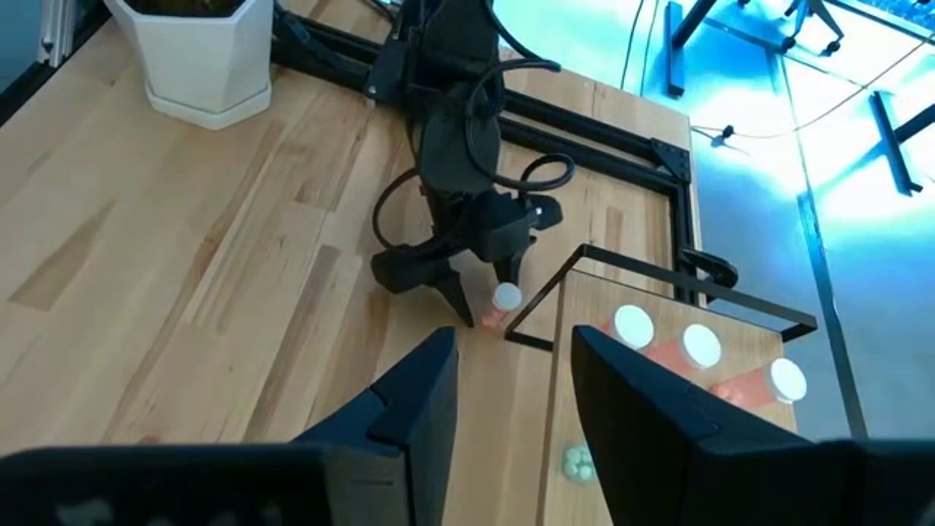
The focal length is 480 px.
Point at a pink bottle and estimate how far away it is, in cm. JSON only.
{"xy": [687, 355], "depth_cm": 29.4}
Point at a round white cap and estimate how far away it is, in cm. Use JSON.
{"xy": [786, 379], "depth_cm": 29.9}
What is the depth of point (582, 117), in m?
0.660
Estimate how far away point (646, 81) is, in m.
2.305
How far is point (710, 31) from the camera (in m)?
2.710
